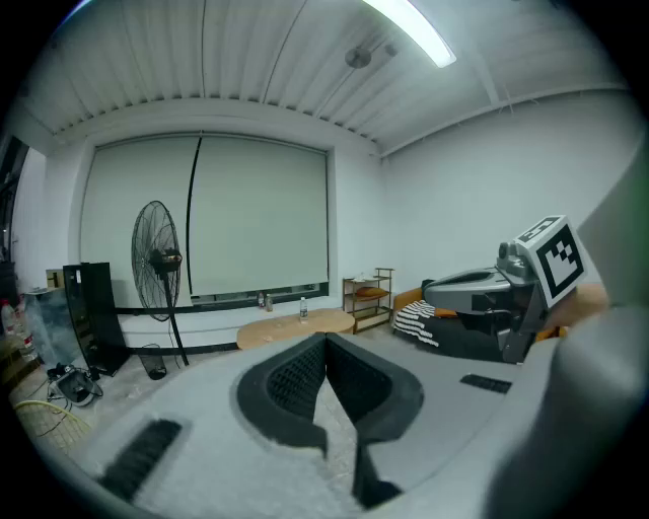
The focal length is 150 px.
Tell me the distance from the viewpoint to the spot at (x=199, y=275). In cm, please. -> 141.8 cm
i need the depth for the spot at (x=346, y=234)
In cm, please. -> 210.3 cm
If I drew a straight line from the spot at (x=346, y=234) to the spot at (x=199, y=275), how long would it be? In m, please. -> 1.899 m
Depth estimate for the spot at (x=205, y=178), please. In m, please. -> 1.375 m
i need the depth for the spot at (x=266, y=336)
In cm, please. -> 106.8 cm
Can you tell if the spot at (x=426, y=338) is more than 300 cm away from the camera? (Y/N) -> N
